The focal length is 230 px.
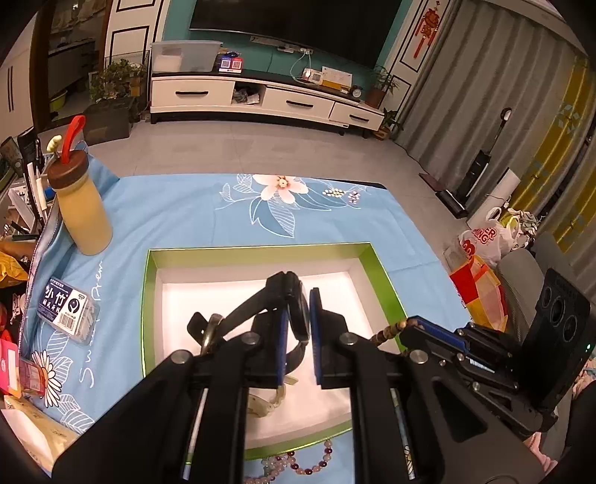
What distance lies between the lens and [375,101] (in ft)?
6.363

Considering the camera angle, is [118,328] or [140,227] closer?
[118,328]

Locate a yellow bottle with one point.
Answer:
[82,212]

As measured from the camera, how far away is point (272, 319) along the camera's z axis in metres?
0.093

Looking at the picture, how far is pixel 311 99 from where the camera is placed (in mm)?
1587

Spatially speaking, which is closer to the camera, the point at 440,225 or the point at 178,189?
the point at 178,189

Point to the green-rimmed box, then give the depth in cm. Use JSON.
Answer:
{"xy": [261, 251], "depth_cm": 24.6}

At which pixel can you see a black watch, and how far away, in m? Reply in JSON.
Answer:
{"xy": [298, 309], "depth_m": 0.103}

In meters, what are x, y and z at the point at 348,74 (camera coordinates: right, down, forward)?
(0.470, -1.516, 1.719)

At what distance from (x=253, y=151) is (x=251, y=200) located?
1094 mm

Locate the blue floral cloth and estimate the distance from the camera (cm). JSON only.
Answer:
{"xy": [186, 212], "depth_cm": 33.0}

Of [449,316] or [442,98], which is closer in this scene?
[449,316]

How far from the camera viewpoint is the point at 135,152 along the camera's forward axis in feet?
3.411

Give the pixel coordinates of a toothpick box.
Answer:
(67, 309)

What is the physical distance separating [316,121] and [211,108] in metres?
0.870

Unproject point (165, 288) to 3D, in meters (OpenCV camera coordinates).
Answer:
(-0.163, 0.064, 0.243)

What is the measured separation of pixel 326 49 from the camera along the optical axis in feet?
4.748

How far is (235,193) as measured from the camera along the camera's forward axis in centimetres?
39.3

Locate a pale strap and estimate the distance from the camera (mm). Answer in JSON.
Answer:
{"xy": [265, 404], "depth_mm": 166}

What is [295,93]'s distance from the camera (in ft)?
4.925

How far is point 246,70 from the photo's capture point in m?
1.405

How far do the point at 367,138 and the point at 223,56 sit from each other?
64.37 inches

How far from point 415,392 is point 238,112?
1800 mm
